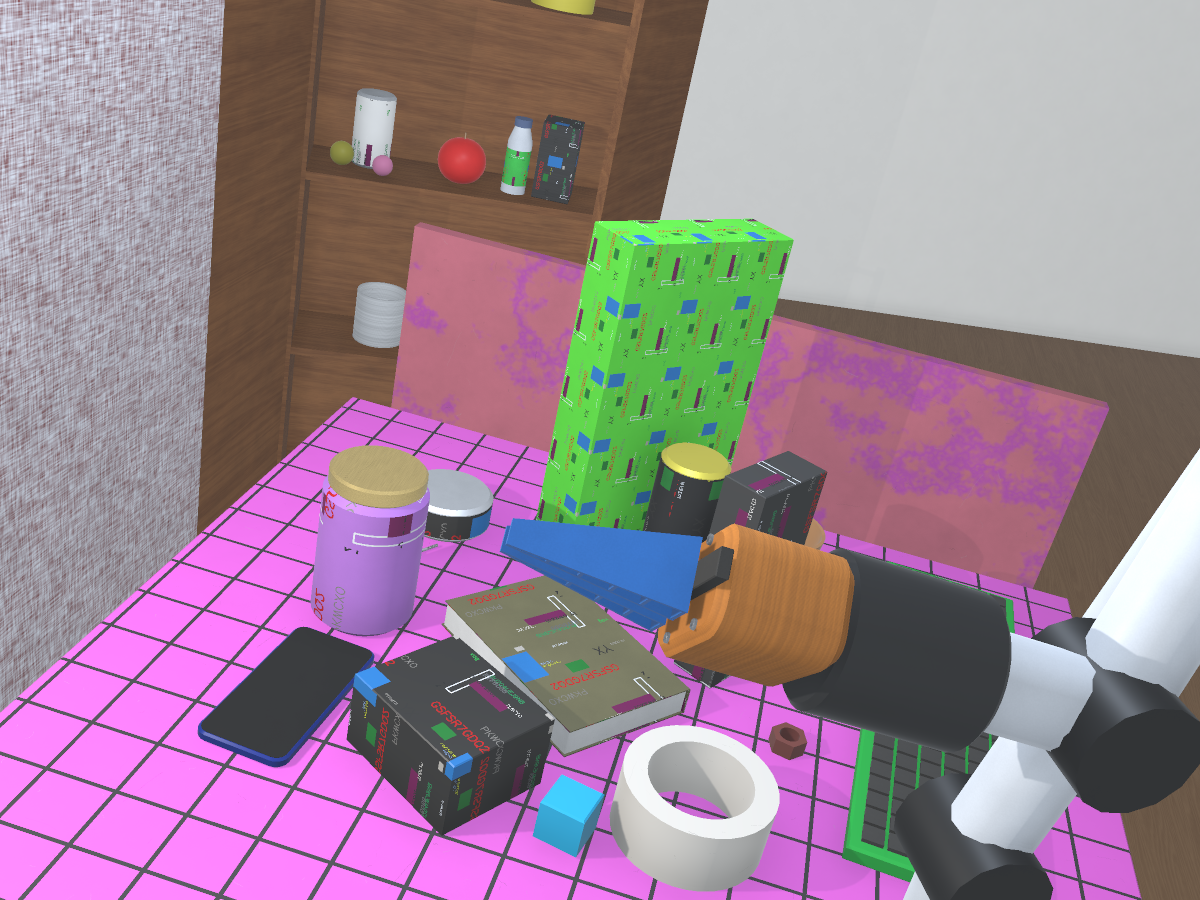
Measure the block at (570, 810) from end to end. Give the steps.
True size: about 4.4 cm
Edge pixels: (553, 845), (583, 785)
Size in the image = sqrt((583 - 553)^2 + (845 - 785)^2) = 67 px
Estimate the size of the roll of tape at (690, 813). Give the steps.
True size: about 11.7 cm
Edge pixels: (667, 883), (717, 732)
Size in the image = sqrt((717 - 667)^2 + (883 - 732)^2) = 159 px
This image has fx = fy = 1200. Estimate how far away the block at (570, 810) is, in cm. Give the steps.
Depth = focal length * true size / size in the image = 1200 * 4.4 / 67 = 78.8 cm
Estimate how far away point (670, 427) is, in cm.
113.3
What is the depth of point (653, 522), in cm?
111.7
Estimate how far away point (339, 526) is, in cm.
92.6
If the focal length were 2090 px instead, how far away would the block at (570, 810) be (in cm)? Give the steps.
Depth = focal length * true size / size in the image = 2090 * 4.4 / 67 = 137.3 cm
